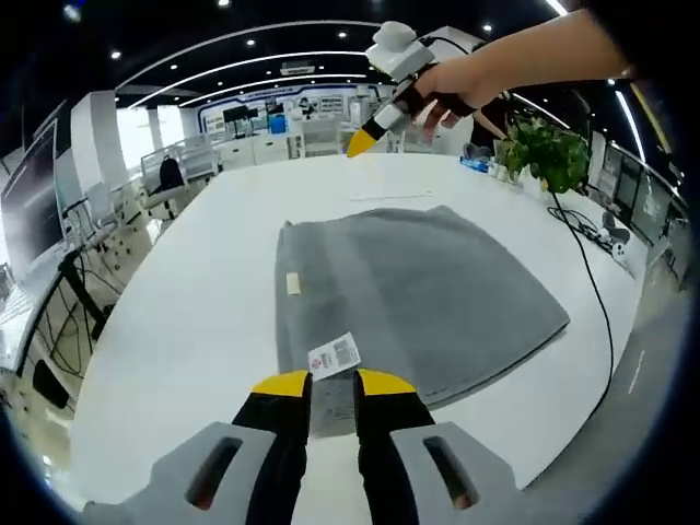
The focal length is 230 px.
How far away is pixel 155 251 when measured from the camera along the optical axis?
383 millimetres

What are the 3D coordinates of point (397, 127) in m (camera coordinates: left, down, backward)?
(-0.071, -0.183, -0.259)

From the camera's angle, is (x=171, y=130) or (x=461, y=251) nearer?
(x=461, y=251)

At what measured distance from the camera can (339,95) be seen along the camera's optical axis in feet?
16.55

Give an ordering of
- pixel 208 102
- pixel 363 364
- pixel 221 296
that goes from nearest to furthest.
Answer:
pixel 363 364 < pixel 221 296 < pixel 208 102

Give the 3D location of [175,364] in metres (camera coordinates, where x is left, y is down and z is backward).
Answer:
(0.184, 0.107, -0.189)

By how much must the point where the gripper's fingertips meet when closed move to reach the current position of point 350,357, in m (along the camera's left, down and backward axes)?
(-0.009, 0.035, -0.084)

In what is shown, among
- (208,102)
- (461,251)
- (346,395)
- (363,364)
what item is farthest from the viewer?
(208,102)

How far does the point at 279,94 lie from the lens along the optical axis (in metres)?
5.03

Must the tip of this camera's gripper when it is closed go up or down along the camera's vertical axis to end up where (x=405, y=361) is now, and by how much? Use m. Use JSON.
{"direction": "down", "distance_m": 0.039}

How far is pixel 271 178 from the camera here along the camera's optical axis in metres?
0.72

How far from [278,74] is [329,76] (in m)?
1.46

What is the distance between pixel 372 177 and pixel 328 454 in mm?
692

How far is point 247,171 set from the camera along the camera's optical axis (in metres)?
0.88

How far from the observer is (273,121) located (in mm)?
2802

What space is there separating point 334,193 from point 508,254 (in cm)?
42.3

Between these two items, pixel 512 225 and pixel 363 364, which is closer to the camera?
pixel 363 364

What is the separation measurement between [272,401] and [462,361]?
193 millimetres

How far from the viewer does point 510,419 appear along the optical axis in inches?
5.31

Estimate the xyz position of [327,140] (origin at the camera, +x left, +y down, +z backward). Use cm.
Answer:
(18.1, -145.9, -239.6)

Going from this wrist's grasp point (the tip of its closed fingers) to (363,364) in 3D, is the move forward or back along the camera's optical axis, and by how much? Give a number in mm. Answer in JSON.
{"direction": "forward", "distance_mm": 78}

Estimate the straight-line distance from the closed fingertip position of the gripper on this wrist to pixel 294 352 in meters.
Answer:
0.10

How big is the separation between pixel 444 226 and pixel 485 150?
74.6 centimetres

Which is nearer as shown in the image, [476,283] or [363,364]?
[363,364]

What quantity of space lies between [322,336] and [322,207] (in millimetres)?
329

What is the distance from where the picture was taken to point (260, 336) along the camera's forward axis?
0.23 meters

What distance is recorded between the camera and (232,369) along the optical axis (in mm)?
195
